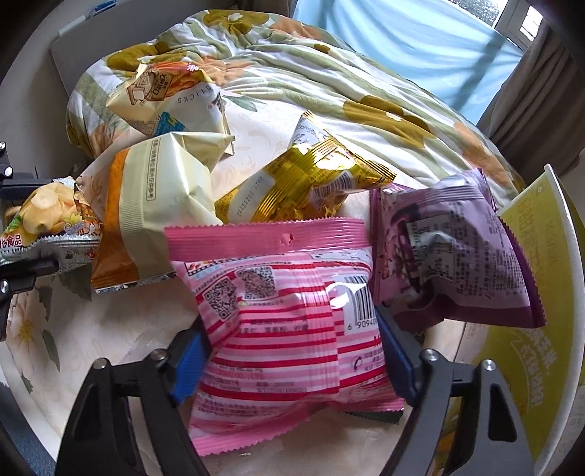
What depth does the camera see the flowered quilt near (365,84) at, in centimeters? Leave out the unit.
58.3

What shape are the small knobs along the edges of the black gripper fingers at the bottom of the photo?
The small knobs are rounded.

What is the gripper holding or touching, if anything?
A pink striped packet

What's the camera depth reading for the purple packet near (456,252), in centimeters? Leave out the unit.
9.4

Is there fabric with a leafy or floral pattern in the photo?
Yes, there is patterned fabric in the photo.

